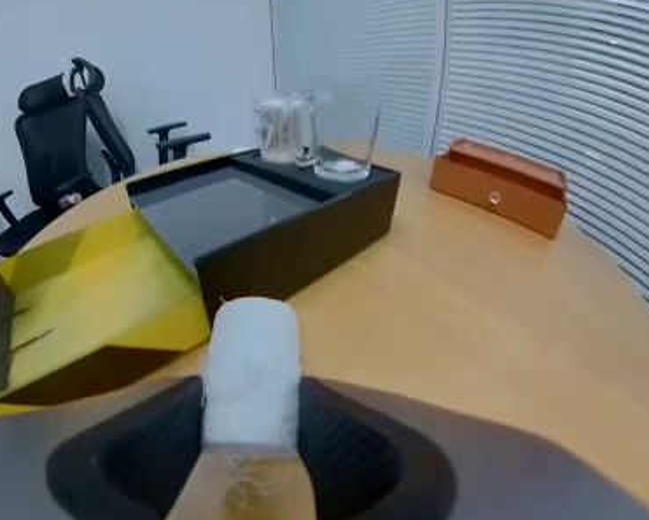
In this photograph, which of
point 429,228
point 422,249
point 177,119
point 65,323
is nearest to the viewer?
point 65,323

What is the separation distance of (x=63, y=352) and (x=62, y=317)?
46 millimetres

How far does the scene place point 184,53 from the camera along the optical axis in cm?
118.5

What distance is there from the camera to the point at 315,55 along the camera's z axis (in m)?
1.06

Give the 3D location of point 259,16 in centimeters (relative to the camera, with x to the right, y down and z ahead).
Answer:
(-29.9, -145.8, 120.3)

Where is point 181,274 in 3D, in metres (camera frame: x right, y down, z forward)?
(-0.141, 0.015, 0.236)

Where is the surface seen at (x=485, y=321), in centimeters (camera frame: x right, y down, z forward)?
(15.6, 5.8, 24.4)

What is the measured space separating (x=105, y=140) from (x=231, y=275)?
1.19 metres

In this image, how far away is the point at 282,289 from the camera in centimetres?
22.5

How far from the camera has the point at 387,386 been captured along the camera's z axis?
0.18m

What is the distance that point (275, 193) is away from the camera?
271 millimetres

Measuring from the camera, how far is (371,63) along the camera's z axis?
86.1 cm

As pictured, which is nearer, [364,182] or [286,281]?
[286,281]

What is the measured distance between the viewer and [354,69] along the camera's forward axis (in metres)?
0.93

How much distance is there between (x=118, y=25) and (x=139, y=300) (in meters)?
1.80

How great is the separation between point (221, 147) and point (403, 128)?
4.224 ft

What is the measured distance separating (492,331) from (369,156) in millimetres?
211

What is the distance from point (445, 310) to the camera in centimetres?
25.1

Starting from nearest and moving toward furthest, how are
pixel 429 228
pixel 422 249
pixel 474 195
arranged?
pixel 422 249 < pixel 429 228 < pixel 474 195

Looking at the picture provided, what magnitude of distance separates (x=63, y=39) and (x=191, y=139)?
3.698ft

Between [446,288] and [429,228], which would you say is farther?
[429,228]

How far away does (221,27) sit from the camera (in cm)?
121.3

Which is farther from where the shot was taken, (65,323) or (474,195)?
(474,195)
